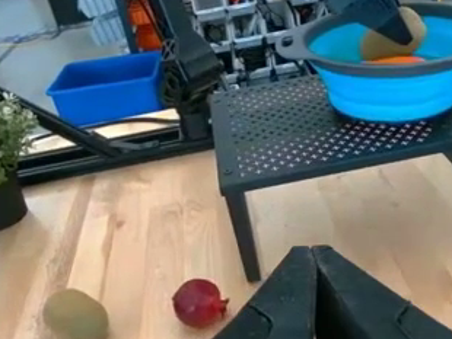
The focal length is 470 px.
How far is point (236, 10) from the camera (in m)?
2.219
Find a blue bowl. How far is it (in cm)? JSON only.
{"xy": [379, 93], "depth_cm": 44.6}
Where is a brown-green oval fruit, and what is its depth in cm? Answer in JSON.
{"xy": [75, 312], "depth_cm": 46.2}
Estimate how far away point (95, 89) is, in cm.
224.8
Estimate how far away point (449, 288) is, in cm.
47.6
